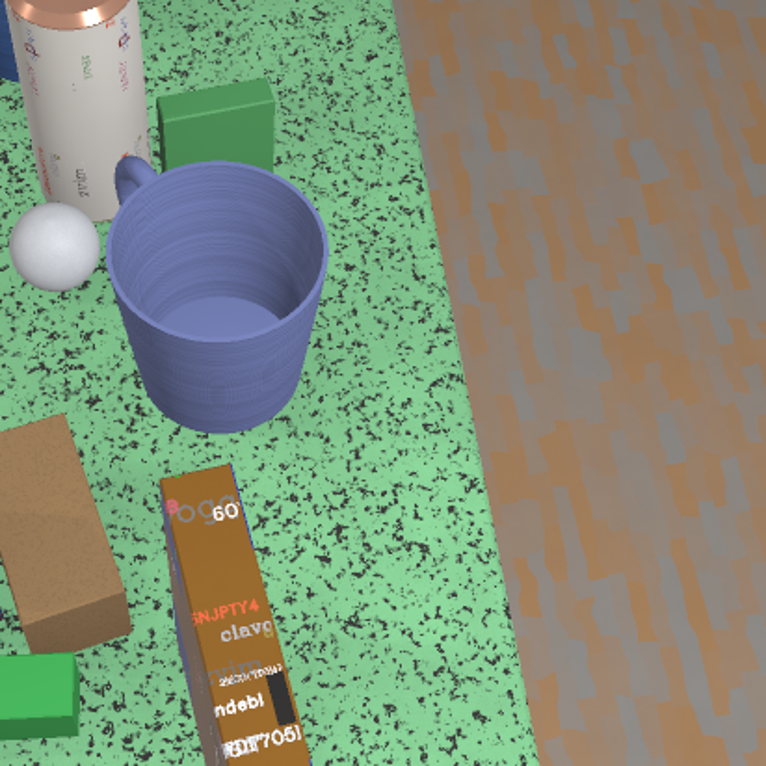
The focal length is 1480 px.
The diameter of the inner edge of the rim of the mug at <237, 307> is 83mm.
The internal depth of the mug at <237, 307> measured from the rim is 84mm.
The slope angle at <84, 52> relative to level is 90°.
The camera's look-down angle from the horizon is 59°.
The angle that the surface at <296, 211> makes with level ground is 85°.
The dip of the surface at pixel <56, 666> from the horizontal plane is 0°.
